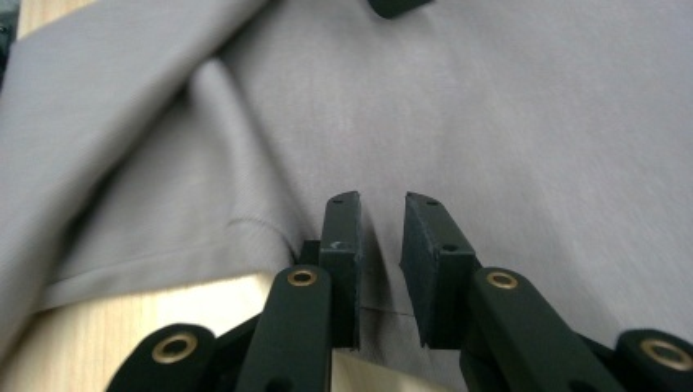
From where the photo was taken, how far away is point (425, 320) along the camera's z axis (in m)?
0.075

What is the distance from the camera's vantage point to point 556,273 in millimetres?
95

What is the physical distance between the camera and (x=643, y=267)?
0.114 metres

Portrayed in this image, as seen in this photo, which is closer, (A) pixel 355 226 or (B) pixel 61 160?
(A) pixel 355 226

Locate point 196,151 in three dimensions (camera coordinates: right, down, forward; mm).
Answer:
(-50, -15, 120)

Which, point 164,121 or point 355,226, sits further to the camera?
point 164,121

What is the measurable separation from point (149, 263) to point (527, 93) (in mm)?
146

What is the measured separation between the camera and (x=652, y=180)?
4.97 inches

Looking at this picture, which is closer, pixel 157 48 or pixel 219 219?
pixel 219 219

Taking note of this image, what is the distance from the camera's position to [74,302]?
0.108 meters

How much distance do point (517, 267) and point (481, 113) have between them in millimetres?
67

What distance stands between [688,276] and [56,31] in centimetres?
25.6

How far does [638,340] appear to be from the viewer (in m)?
0.056

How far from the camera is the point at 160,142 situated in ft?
0.411

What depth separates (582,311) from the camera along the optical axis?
0.090m

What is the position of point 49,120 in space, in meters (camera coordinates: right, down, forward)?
(-0.103, -0.026, 0.123)

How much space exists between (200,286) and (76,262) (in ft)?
0.181

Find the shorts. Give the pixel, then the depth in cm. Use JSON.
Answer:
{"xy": [491, 123], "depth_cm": 13.6}
